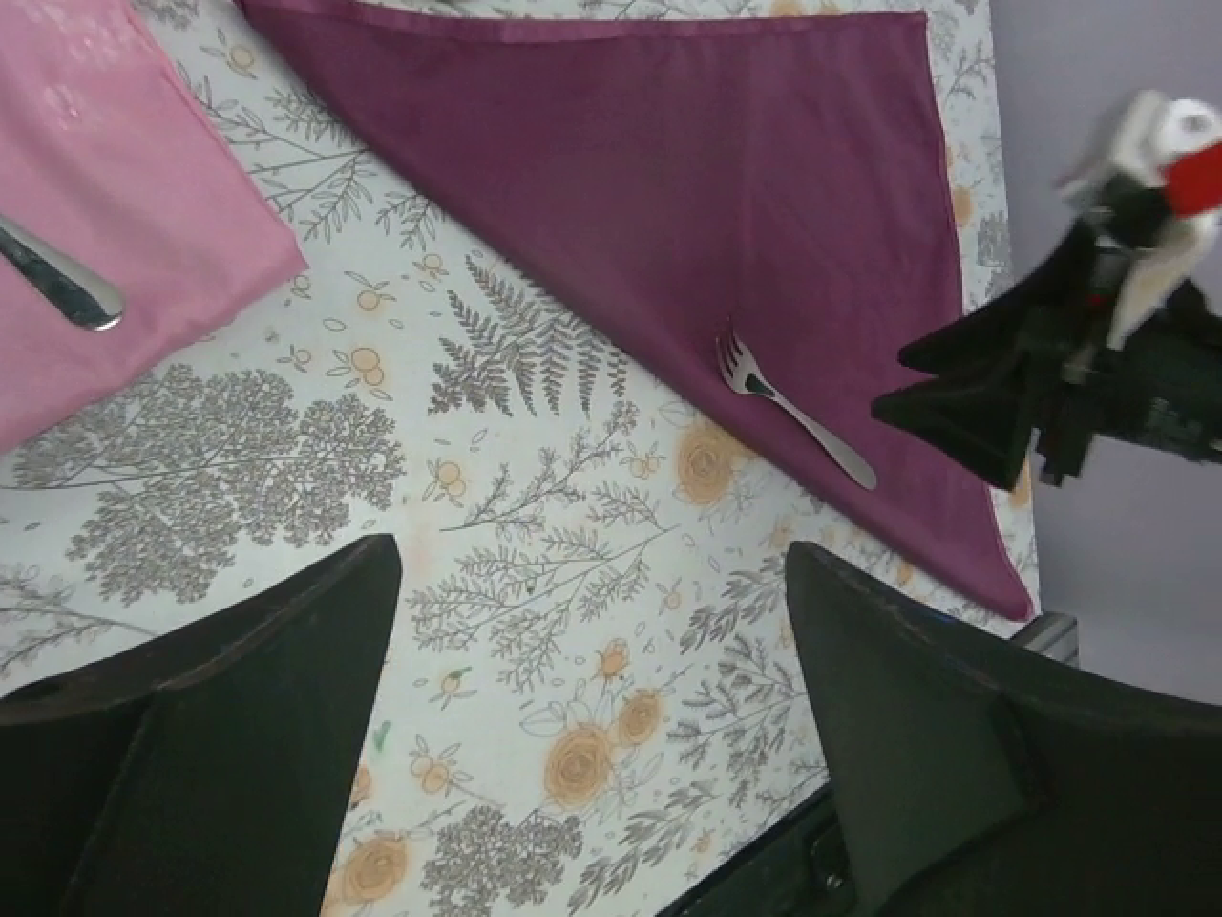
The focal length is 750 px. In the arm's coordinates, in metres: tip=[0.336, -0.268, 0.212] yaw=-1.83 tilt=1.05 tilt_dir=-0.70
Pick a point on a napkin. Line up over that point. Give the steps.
Napkin: at (690, 176)
Going straight down, the gripper lands at: (315, 519)
Error right in the image ≈ 0.187 m
Error up in the image ≈ 0.178 m
Image right, in the arm's axes = (cos(yaw), sin(yaw)) = (cos(-1.83), sin(-1.83)) = (-0.256, -0.967)
Image up, in the arm's axes = (-sin(yaw), cos(yaw)) = (0.967, -0.256)
Move = error right * image right + error up * image up = 0.187 * (-0.256, -0.967) + 0.178 * (0.967, -0.256) = (0.124, -0.226) m
New position = tip + move = (0.336, -0.268) + (0.124, -0.226) = (0.460, -0.494) m
Distance to move = sqrt(0.124^2 + (-0.226)^2) = 0.258 m
Lined up before moving (within 0.02 m)? 0.258 >= 0.02, so no
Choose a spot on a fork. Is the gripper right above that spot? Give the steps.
Fork: at (739, 371)
Going straight down, the gripper lands at: (315, 519)
Error right in the image ≈ 0.229 m
Error up in the image ≈ 0.078 m
Image right, in the arm's axes = (cos(yaw), sin(yaw)) = (cos(-1.83), sin(-1.83)) = (-0.256, -0.967)
Image up, in the arm's axes = (-sin(yaw), cos(yaw)) = (0.967, -0.256)
Move = error right * image right + error up * image up = 0.229 * (-0.256, -0.967) + 0.078 * (0.967, -0.256) = (0.017, -0.241) m
New position = tip + move = (0.336, -0.268) + (0.017, -0.241) = (0.353, -0.509) m
Distance to move = sqrt(0.017^2 + (-0.241)^2) = 0.242 m
Lined up (within 0.02 m)? 0.242 >= 0.02, so no
